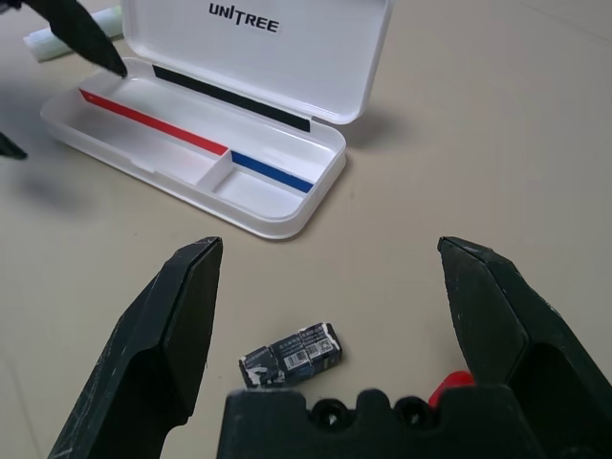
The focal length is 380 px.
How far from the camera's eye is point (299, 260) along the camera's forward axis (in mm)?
198

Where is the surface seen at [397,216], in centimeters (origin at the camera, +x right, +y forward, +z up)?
(5.7, 21.6, 0.7)

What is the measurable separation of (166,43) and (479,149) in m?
0.23

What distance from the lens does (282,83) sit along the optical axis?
0.788 feet

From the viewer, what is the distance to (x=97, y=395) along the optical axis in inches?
2.54

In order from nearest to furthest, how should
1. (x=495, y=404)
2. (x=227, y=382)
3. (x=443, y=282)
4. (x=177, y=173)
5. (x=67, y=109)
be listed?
1. (x=495, y=404)
2. (x=227, y=382)
3. (x=443, y=282)
4. (x=177, y=173)
5. (x=67, y=109)

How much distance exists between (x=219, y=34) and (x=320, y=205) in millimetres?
135

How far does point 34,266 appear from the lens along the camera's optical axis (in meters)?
0.19

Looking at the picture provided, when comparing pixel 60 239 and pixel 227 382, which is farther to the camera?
pixel 60 239

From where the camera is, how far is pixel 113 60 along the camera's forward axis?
0.21m

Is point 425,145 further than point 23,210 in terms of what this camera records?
Yes

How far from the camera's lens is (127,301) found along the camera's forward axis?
18.2cm

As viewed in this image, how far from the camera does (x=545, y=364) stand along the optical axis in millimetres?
73

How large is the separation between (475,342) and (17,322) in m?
0.20

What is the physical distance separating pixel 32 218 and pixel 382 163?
8.30 inches

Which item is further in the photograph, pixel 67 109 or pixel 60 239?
pixel 67 109

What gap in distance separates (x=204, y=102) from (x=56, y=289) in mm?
153

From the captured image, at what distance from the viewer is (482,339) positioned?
92 millimetres

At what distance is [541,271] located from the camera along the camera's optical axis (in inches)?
7.71

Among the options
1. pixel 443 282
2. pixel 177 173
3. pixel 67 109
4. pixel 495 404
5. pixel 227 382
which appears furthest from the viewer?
pixel 67 109

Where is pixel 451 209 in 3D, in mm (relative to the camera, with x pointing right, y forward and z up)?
(90, 220, 11)

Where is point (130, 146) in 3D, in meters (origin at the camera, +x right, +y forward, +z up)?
(-0.108, 0.240, 0.052)

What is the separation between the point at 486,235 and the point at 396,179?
0.06 metres
